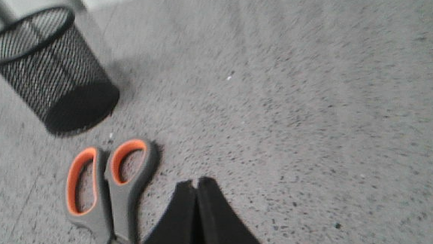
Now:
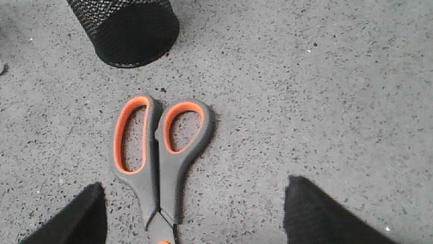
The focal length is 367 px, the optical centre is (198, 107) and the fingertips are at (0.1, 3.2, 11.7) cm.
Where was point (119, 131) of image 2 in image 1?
[71, 183]
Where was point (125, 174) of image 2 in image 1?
[79, 216]
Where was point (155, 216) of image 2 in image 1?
out of view
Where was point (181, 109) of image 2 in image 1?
[126, 149]
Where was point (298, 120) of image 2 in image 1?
[230, 129]
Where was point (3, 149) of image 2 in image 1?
out of view
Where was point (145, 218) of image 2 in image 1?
out of view
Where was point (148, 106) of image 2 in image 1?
[95, 155]
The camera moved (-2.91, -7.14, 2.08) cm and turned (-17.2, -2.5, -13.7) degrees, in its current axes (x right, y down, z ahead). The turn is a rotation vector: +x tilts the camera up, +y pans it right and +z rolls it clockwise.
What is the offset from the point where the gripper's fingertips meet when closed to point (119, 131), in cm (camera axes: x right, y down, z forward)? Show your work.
In image 1: (71, 183)
Lens distortion: small
Corrected for the turn = (71, 183) rotated by (17.2, 2.5, 13.7) degrees = (88, 43)
Shift in y = 43 - 131 = -88 px
Pixels from centre = 43 - 107 = -64 px
Depth = (focal length * move down - pixels from centre * move ahead) / shift = (367 * (-7.14) - (-64) * 2.08) / (-88) = (-2620.38 - (-133.12)) / (-88) = -2487.26 / (-88) = 28.3 cm
Right of the camera = (x - centre x) * depth / focal length = (119 - 198) * 28.3 / 367 = -6.1 cm
Down from the camera = (y - centre y) * depth / focal length = (131 - 107) * 28.3 / 367 = 1.9 cm
Offset = (right, down, depth) - fingertips = (-6.1, 1.9, 28.3) - (0.1, 3.2, 11.7) = (-6.2, -1.3, 16.6) cm
Is that point where the fingertips would close? no
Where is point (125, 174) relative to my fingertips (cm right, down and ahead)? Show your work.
In image 1: (79, 216)
Lens distortion: small
Corrected for the turn = (79, 216) rotated by (17.2, 2.5, 13.7) degrees = (91, 75)
Shift in y = 75 - 174 = -99 px
Pixels from centre = 75 - 107 = -32 px
Depth = (focal length * move down - pixels from centre * move ahead) / shift = (367 * (-7.14) - (-32) * 2.08) / (-99) = (-2620.38 - (-66.56)) / (-99) = -2553.82 / (-99) = 25.8 cm
Right of the camera = (x - centre x) * depth / focal length = (125 - 198) * 25.8 / 367 = -5.1 cm
Down from the camera = (y - centre y) * depth / focal length = (174 - 107) * 25.8 / 367 = 4.7 cm
Offset = (right, down, depth) - fingertips = (-5.1, 4.7, 25.8) - (0.1, 3.2, 11.7) = (-5.2, 1.5, 14.1) cm
Is that point where the fingertips would close? no
